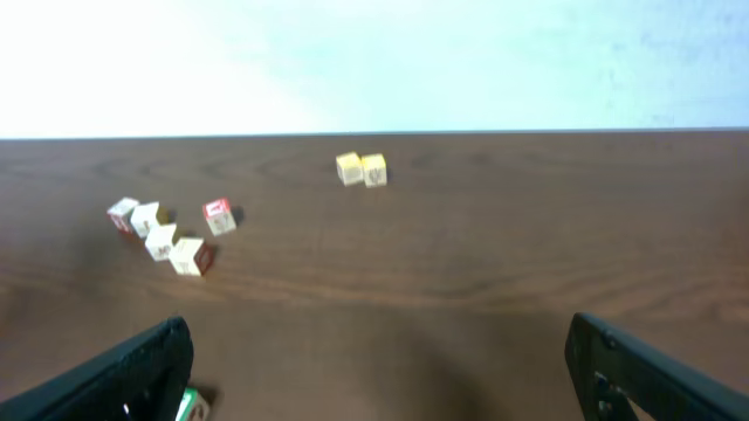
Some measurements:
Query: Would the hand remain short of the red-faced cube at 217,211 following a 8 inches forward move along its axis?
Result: yes
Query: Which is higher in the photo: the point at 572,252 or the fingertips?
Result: the point at 572,252
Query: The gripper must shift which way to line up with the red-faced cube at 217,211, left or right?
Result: left
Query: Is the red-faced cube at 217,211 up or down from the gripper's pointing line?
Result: down
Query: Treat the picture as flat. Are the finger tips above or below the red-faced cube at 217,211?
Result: below
